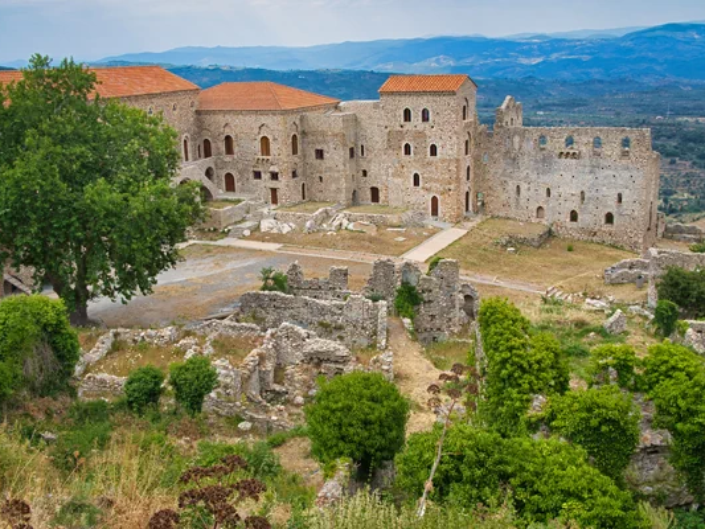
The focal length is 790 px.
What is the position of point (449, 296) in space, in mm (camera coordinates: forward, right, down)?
(29088, 3544, 1190)

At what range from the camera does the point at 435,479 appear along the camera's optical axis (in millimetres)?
12886

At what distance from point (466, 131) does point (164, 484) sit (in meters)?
42.4

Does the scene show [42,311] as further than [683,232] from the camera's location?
No

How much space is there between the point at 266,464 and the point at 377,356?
7.60m

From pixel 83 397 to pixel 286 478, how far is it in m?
6.67

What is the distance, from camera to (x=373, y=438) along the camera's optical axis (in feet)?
48.8

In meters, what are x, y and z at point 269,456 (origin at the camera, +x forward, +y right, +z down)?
(15.29, -1.62, 3.73)

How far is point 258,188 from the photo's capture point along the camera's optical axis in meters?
54.8

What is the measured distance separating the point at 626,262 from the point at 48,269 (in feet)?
96.1

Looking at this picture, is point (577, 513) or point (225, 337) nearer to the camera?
point (577, 513)

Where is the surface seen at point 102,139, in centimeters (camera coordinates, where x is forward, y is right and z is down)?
(2838, -905, -452)

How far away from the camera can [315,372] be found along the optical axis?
21.6m

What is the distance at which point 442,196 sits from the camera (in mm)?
52461

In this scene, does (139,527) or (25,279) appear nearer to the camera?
(139,527)

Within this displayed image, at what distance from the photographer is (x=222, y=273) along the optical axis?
39.3 meters

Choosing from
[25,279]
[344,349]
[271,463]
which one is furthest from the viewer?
[25,279]

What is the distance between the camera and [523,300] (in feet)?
121

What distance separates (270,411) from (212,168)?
3880 cm

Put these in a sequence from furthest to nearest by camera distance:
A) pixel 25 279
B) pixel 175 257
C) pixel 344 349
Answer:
1. pixel 25 279
2. pixel 175 257
3. pixel 344 349

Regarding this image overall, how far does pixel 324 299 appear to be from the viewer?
29250 millimetres

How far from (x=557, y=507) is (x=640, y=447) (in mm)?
3219

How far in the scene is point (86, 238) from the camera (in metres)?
26.8
